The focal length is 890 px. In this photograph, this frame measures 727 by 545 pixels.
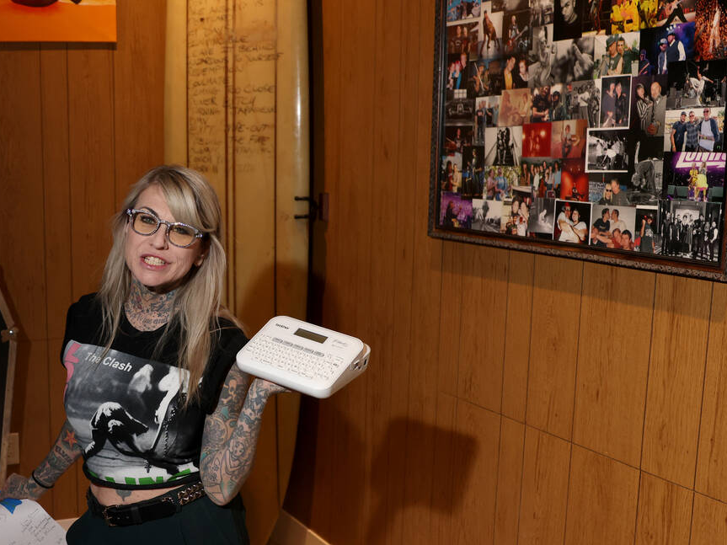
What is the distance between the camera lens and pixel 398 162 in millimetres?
2582

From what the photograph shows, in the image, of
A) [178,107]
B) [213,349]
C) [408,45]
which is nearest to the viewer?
[213,349]

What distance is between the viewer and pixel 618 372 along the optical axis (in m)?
1.95

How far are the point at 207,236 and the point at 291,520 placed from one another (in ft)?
6.07

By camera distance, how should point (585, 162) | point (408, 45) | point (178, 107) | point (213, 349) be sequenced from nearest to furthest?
point (213, 349) < point (585, 162) < point (408, 45) < point (178, 107)

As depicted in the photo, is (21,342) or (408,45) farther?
(21,342)

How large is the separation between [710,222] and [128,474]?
118 cm

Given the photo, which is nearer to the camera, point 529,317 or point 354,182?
point 529,317

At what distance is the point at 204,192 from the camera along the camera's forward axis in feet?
5.35

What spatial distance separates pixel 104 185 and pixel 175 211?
1.73 meters

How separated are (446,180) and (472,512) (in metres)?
0.88

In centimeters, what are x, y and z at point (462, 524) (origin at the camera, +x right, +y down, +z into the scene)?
(27, 68, 240)

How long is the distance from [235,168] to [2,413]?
1.07 m

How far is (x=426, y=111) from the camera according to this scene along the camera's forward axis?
8.03ft

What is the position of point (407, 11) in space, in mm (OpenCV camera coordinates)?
(124, -737, 2518)

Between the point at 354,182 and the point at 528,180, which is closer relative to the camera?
the point at 528,180

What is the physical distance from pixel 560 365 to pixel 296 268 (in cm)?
111

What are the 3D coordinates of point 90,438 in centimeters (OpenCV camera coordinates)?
(-49, 30, 160)

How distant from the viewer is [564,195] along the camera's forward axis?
2009mm

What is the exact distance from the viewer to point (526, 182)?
211cm

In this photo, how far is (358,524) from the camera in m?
2.86

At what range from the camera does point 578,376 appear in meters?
2.04

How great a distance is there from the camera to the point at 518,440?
2214 millimetres
